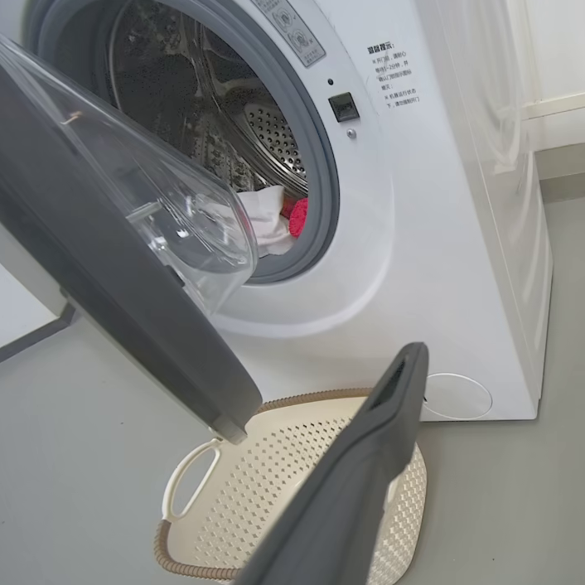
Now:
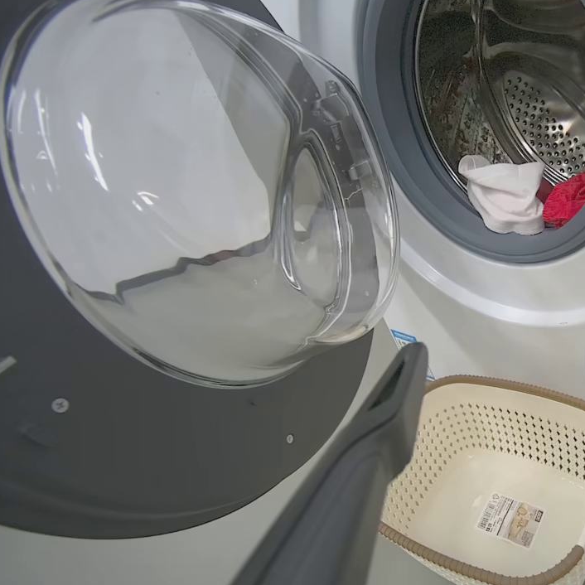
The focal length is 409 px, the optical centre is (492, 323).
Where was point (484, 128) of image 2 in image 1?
[237, 162]
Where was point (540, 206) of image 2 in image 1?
[287, 224]
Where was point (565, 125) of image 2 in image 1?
hidden
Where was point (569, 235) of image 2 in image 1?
[308, 245]
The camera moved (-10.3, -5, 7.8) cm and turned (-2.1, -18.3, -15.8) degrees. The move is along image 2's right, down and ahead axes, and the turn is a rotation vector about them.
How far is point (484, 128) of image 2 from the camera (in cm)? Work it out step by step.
Match in image 1: (237, 162)
Lens distortion: small
With the camera's turn undone = (237, 162) rotated by (2.1, 18.3, 15.8) degrees = (436, 123)
Parallax in x = 436 - 484 = -48 px
Pixels from centre = 436 - 492 = -56 px
Depth = (focal length × move right - pixels from centre × move ahead) / parallax = (409 × (-10.3) - (-56) × 7.8) / (-48) = (-4212.7 - (-436.8)) / (-48) = -3775.9 / (-48) = 78.7 cm
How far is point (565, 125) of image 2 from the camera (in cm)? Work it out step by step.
Match in image 1: hidden, so can't triangulate
Depth ≈ 73.3 cm
